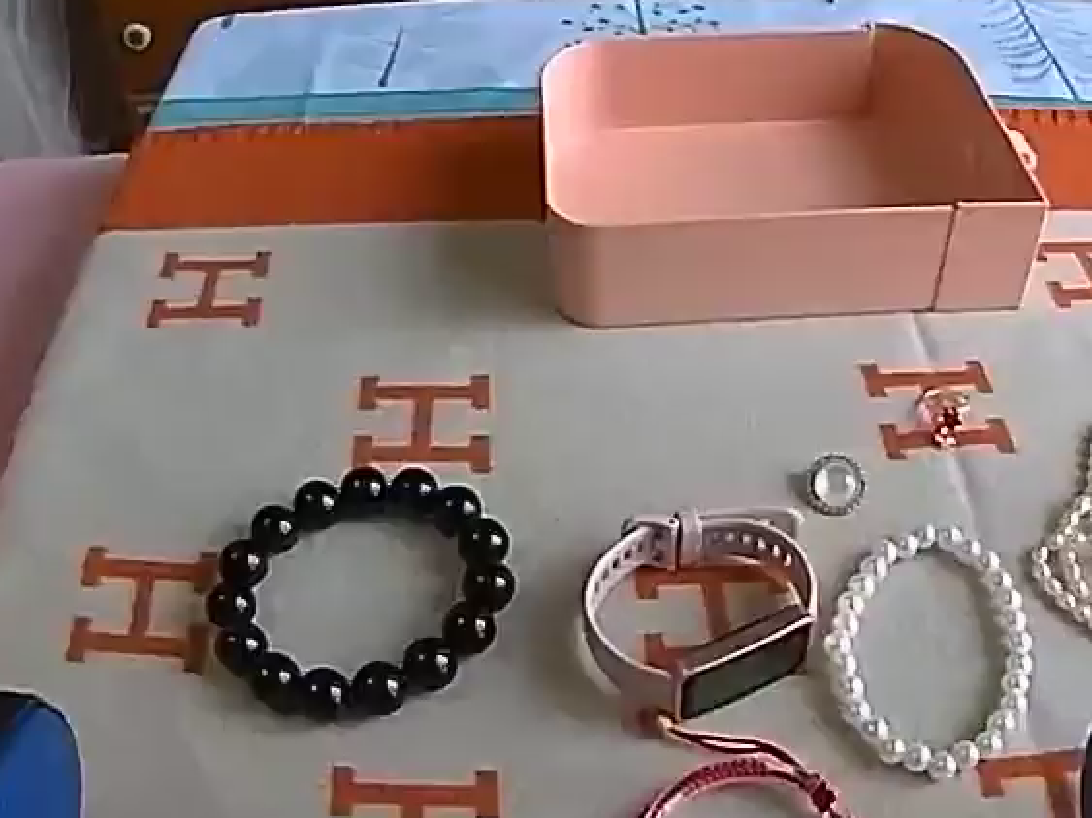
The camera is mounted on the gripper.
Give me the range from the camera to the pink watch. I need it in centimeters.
The pink watch sits about 30.8 centimetres away.
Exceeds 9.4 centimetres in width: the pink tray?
Yes.
